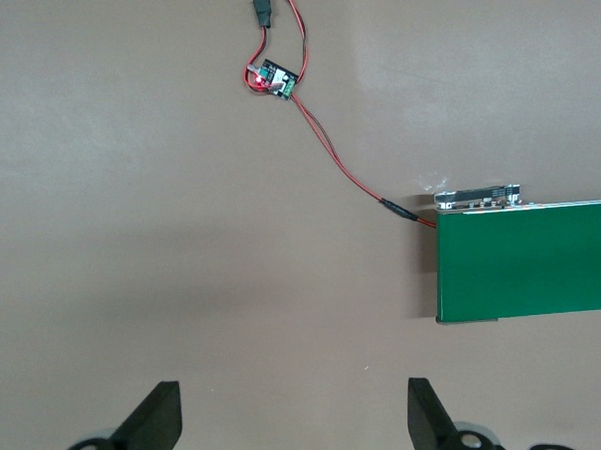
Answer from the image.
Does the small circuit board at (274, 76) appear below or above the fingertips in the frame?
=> Above
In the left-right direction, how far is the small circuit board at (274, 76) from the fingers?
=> 51 millimetres left
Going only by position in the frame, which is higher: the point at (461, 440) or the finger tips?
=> The finger tips
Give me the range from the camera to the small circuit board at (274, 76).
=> About 503 millimetres
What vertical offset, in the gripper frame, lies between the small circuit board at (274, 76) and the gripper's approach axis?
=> 249 millimetres up
